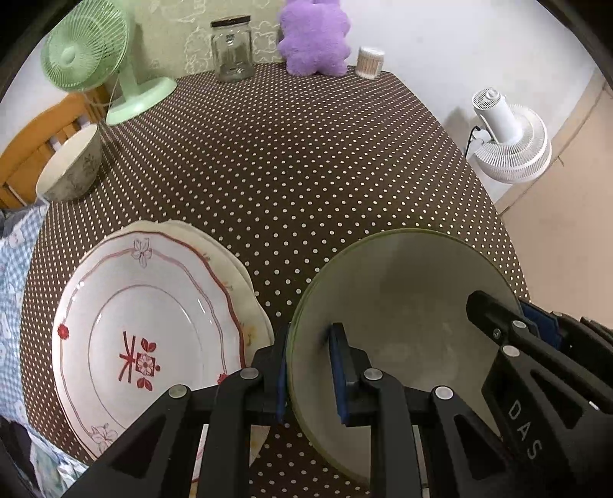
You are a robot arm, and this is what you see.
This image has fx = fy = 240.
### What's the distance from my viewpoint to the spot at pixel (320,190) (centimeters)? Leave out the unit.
22.4

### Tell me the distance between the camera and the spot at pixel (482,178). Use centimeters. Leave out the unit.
82.1

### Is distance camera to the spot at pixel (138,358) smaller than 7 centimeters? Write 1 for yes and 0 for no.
0

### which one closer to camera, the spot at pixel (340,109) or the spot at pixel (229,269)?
spot at pixel (229,269)

